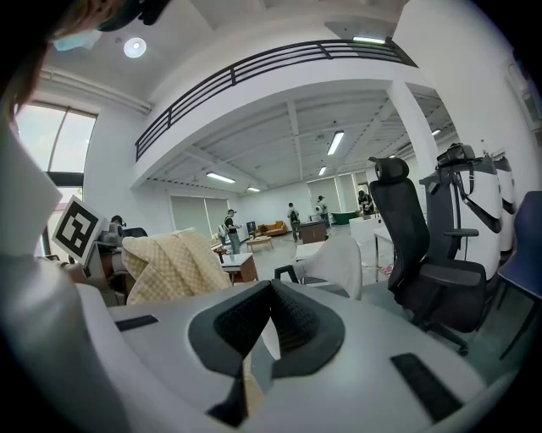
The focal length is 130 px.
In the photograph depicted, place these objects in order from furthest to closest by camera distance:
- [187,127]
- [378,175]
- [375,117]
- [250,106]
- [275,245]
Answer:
[275,245] → [375,117] → [187,127] → [250,106] → [378,175]

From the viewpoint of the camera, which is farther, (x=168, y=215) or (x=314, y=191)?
(x=314, y=191)

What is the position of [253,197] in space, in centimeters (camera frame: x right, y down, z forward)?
(-75.6, -80.3, 525.1)

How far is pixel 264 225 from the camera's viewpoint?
5261mm

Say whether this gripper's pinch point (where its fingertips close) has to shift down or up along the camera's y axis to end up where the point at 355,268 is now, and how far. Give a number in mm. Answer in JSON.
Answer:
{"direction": "down", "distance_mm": 169}

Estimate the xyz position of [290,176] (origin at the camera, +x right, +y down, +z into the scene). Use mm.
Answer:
(750, -1588, 4856)

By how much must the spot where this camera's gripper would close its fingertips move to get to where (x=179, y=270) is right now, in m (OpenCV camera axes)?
(-0.103, 0.011, 0.021)

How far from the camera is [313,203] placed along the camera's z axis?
16.802 ft

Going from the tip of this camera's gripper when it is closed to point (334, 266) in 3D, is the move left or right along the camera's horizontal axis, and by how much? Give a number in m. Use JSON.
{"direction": "right", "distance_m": 0.336}

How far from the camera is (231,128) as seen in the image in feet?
6.286

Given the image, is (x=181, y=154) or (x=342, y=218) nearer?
(x=181, y=154)

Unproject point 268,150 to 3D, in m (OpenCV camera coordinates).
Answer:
(-0.095, -1.667, 3.023)

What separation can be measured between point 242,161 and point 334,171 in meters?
3.715

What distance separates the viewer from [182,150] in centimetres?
172.9

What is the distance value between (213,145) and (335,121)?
2572mm

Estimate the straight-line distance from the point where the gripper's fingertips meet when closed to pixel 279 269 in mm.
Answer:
706

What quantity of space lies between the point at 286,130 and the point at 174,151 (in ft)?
6.951

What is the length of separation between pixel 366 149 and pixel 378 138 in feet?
2.539

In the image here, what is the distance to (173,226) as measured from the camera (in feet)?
10.609

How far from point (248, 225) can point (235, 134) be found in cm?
358.0

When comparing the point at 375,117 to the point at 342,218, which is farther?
the point at 342,218

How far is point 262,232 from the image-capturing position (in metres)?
5.235

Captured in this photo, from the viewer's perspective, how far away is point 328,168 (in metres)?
4.806

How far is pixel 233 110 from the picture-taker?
1280 mm

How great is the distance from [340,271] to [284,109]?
2.302m

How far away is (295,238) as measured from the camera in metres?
4.740

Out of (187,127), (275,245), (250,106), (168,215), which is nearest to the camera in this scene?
(250,106)
